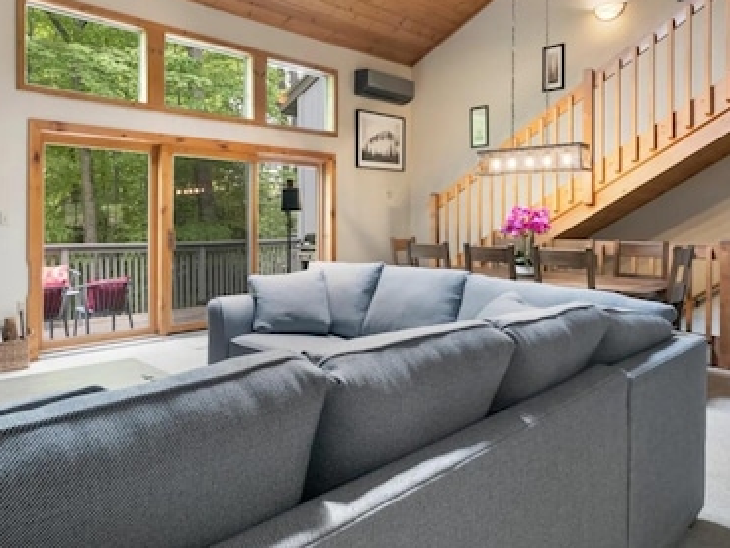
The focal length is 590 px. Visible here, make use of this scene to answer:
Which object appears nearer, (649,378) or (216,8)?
(649,378)

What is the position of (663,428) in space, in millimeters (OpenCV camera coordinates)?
(897, 463, 2047)

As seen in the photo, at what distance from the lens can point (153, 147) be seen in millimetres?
4884

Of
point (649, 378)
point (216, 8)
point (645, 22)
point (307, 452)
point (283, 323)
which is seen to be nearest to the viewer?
point (307, 452)

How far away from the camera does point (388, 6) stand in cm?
619

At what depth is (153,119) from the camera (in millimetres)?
4773

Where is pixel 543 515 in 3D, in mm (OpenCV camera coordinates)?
(375, 520, 1431)

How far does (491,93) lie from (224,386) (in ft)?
21.9

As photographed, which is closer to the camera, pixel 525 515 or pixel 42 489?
pixel 42 489

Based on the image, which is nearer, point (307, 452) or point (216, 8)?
point (307, 452)

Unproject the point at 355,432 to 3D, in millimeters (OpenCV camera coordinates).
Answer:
(-25, 283, 1117)

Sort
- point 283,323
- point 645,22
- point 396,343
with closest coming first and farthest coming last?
point 396,343 < point 283,323 < point 645,22

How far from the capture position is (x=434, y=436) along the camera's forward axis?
128 centimetres

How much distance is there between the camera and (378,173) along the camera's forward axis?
712 centimetres

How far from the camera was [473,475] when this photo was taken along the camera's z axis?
1.21 meters

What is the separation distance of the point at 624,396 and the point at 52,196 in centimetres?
417

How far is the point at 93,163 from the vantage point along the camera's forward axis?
15.1ft

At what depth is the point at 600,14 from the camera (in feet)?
20.7

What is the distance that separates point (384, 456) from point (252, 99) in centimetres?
504

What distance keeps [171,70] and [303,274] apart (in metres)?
2.61

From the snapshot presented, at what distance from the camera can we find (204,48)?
5235mm

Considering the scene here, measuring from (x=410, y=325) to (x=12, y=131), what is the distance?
3.12 metres

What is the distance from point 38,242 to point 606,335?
3.86 meters
